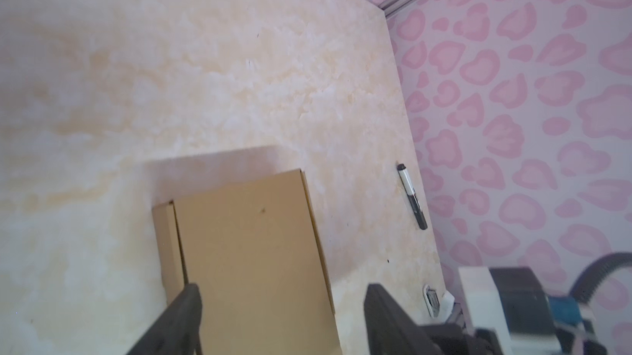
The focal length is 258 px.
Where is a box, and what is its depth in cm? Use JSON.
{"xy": [254, 259], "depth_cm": 23.3}
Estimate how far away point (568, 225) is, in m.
0.496
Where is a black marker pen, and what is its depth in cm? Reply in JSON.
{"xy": [411, 196], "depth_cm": 55.1}
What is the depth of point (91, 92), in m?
0.222
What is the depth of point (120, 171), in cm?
22.5
